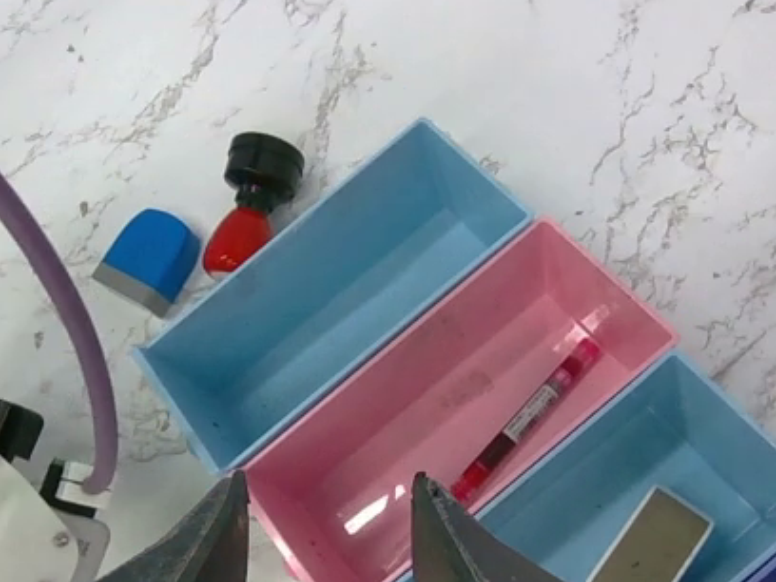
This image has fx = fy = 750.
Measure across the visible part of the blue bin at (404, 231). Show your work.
Real span ≈ 16.7 cm
Edge pixels: (178, 417), (479, 166)
Span in pixels = √((479 − 178)² + (417 − 166)²) = 392 px
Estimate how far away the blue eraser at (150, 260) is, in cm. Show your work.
Real span ≈ 5.0 cm
Edge pixels: (127, 297), (177, 221)
Span in pixels = √((177 − 127)² + (297 − 221)²) = 91 px
Distance = focal length × real span / span in pixels = 750 × 5.0 / 91 = 41.2 cm
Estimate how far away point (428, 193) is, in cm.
37.2
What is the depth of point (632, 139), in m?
0.38
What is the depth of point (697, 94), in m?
0.37
